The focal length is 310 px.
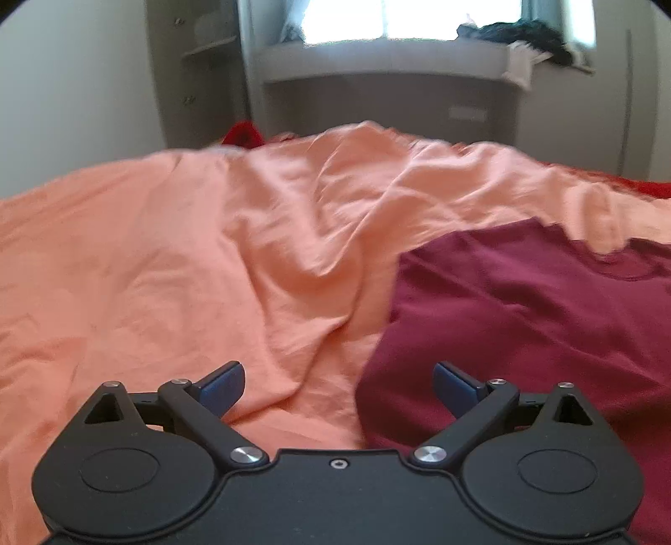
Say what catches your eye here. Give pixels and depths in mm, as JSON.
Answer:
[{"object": "orange bedsheet", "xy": [167, 260], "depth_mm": 273}]

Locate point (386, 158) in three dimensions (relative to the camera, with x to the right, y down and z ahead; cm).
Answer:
(7.8, -22.7, 50.0)

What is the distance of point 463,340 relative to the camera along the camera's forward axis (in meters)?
0.192

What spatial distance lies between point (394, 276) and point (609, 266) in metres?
0.242

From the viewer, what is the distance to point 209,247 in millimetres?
315

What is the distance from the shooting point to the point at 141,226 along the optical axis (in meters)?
0.367

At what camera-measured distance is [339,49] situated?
4.173 feet

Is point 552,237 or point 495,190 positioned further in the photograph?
point 495,190

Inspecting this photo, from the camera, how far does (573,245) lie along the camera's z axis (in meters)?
0.259

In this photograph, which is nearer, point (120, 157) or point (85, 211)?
point (85, 211)

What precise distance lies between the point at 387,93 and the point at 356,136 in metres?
1.683

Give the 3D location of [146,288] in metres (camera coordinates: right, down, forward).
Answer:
(-0.171, -0.002, 0.238)

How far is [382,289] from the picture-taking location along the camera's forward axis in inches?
10.81

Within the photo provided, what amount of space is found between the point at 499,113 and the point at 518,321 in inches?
77.03

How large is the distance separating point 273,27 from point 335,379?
206.9 cm

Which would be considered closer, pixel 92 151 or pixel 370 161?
pixel 370 161

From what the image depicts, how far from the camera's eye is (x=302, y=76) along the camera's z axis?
1.402m

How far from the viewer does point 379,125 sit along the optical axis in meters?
1.966
